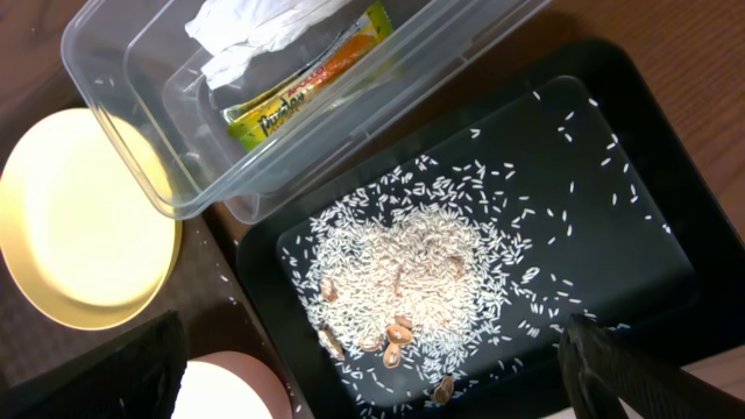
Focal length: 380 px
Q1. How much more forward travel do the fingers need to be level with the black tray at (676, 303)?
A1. 11.7 centimeters

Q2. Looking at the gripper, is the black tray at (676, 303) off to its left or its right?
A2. right

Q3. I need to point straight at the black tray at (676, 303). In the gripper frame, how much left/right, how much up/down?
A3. 19.1 centimeters right, 8.0 centimeters down

